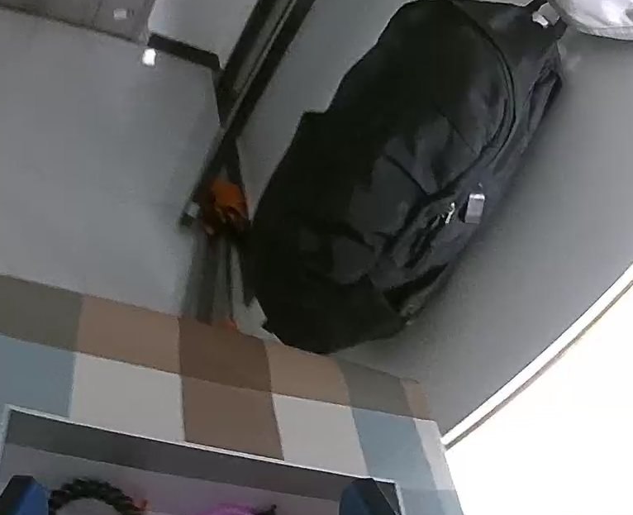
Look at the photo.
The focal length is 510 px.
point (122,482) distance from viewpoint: 7 inches
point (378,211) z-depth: 20 inches
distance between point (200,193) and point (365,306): 28 inches
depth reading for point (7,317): 10 inches
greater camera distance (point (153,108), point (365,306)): point (153,108)
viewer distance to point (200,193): 45 inches
